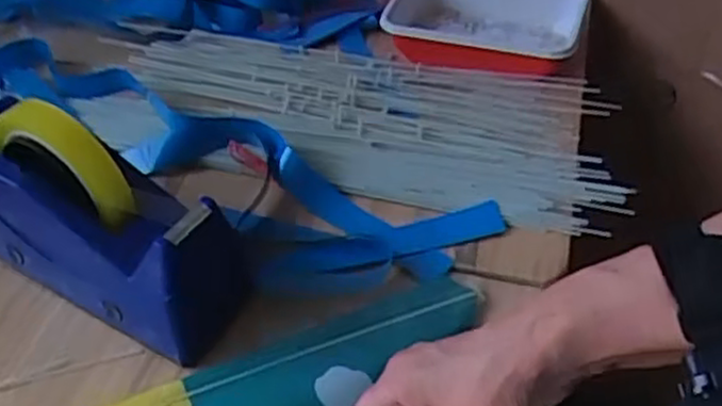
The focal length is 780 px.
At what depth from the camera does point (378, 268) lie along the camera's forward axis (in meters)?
0.535

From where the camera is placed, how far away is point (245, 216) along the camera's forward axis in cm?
57.3

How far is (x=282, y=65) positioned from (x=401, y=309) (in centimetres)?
29.0

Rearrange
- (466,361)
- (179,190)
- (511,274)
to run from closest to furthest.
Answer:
(466,361), (511,274), (179,190)

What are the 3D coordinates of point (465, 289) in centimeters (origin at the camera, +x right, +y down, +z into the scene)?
(6.9, 5.7, 51.7)

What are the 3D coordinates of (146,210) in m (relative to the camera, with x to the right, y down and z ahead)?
(-0.130, 0.005, 0.472)

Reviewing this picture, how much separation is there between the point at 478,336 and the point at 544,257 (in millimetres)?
179

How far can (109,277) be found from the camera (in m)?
0.462

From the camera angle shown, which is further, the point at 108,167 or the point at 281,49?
the point at 281,49

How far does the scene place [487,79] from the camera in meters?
0.668

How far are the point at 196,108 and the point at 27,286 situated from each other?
21.9cm

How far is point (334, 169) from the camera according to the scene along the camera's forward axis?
0.593 m

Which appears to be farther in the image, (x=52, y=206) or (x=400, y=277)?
(x=400, y=277)

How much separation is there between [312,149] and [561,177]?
0.631 feet

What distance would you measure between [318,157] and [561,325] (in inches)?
11.78

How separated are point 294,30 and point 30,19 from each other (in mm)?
275

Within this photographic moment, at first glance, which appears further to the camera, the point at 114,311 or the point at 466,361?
the point at 114,311

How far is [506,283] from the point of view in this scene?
52.5cm

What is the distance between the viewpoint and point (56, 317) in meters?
0.523

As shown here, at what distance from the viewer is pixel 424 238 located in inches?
21.69

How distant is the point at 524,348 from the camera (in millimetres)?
355

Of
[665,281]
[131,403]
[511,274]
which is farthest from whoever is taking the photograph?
[511,274]

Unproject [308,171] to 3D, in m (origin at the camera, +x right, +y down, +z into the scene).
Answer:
(-0.039, -0.024, 0.578)
